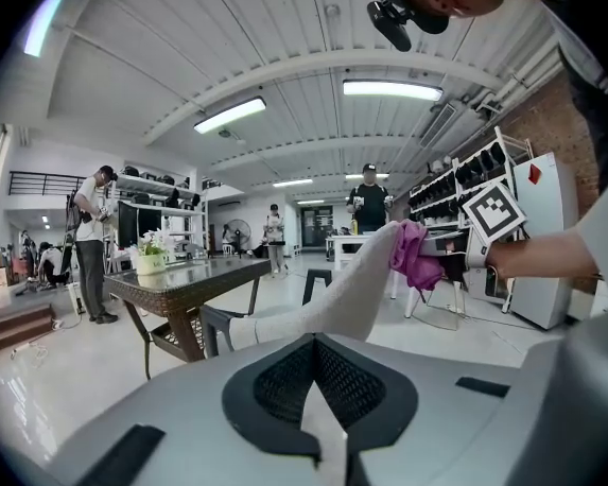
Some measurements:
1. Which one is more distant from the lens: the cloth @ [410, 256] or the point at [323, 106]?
the point at [323, 106]
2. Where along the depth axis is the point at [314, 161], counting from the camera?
418cm
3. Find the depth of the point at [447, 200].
214cm
